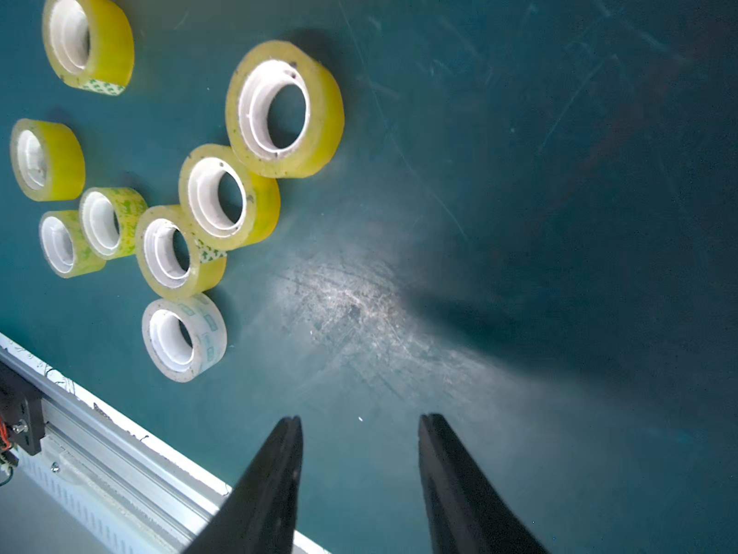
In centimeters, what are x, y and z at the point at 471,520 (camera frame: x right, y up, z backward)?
(2.0, -4.6, -6.5)

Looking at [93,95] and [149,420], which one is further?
[149,420]

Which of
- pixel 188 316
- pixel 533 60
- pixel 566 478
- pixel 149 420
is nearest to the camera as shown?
pixel 533 60

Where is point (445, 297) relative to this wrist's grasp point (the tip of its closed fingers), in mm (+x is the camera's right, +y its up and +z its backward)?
(36, 41, -35)

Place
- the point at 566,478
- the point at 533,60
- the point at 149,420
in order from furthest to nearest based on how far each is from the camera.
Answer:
the point at 149,420 → the point at 566,478 → the point at 533,60

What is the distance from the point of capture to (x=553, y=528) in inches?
5.37

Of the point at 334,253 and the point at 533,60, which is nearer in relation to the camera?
the point at 533,60

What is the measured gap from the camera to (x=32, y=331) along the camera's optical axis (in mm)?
258

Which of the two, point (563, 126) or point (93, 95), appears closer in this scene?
point (563, 126)

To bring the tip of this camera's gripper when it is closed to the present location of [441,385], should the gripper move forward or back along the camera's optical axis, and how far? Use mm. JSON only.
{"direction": "forward", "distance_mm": 44}

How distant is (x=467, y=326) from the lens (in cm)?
13.1

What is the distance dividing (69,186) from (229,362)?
0.508ft

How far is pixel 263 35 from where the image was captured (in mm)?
135

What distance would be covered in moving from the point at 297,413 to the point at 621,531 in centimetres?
14.5

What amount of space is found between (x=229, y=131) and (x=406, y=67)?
0.078 meters

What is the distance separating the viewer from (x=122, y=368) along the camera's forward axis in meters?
0.221

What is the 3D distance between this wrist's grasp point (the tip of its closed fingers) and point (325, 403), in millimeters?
71

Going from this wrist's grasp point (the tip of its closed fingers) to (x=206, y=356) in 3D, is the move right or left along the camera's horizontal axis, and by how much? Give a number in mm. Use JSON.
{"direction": "left", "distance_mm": 86}

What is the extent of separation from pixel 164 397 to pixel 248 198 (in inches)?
6.30

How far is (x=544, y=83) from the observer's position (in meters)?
0.106

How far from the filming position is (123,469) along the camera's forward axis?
249mm

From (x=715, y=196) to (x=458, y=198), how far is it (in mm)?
74

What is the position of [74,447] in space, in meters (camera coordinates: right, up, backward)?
(-0.273, -0.147, -0.274)

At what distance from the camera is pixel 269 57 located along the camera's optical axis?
0.391ft

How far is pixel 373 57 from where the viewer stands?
122 mm

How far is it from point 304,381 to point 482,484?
0.366ft

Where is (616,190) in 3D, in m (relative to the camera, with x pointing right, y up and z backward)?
(0.081, 0.027, -0.106)
